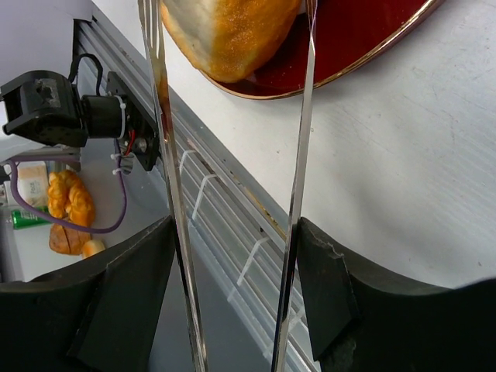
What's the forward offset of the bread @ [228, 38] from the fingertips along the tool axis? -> approximately 3.9 in
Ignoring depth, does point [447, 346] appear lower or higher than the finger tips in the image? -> lower
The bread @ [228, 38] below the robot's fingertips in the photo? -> no
